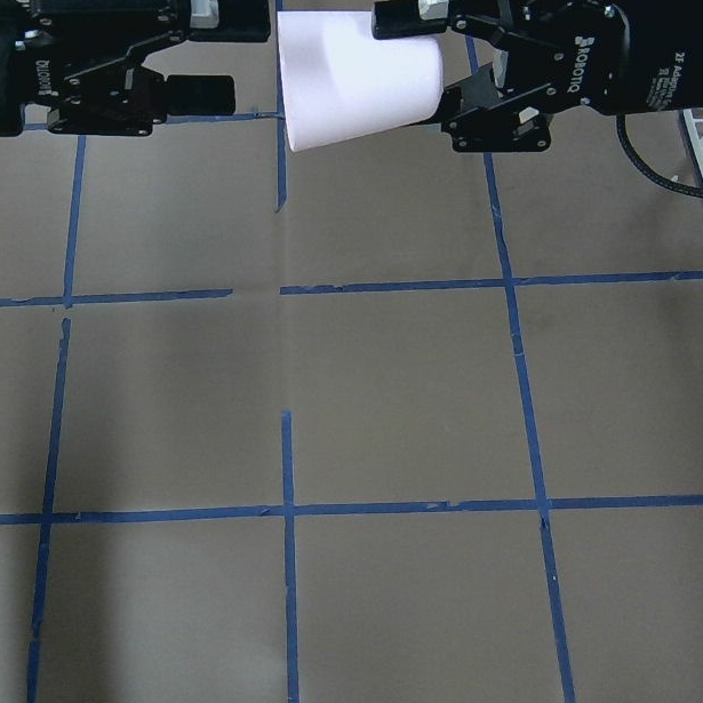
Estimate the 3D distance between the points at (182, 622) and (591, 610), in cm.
37.8
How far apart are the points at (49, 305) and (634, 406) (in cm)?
63.0
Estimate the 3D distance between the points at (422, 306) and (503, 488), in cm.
20.6
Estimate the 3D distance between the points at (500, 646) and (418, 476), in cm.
16.7
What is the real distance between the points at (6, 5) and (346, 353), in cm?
56.8
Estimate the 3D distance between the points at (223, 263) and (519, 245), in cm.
33.3
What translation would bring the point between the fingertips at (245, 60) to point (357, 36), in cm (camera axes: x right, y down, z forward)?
5.9, -1.5, 0.9
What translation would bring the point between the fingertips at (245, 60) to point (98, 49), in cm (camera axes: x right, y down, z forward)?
-6.6, 0.9, -4.5
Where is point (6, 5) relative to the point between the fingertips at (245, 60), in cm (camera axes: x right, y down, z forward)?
-10.3, -0.6, -5.9
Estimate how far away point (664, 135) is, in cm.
93.9
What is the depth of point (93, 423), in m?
0.83
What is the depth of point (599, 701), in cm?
70.4
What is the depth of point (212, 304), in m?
0.88
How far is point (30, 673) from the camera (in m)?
0.74
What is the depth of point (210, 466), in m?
0.81
